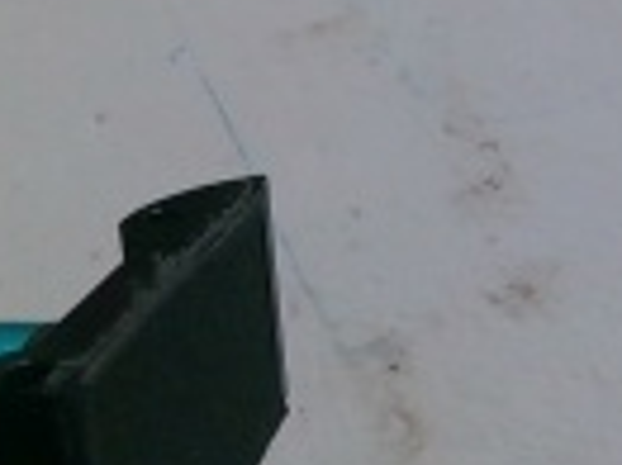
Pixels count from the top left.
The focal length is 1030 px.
Report the depth value at the surface at <206, 49>. I need it in m. Roughly is fine. Use a full sentence.

The camera is separated from the surface at <206, 49> by 0.35m.

How far away does the surface at <396, 177> sit from the point where this was shot, in m? Roughly is fine. Use a full sentence.

From the lens, the surface at <396, 177> is about 0.28m away.

How much more depth does the surface at <434, 220> have than the surface at <225, 287>, in m? Roughly is fine. Use a full sentence.

The depth gap between the surface at <225, 287> and the farther surface at <434, 220> is 0.18m.

How far from the camera would you say the surface at <605, 192> is, in m? Roughly is fine. Use a full sentence.

The z-distance from the camera to the surface at <605, 192> is 0.26m.

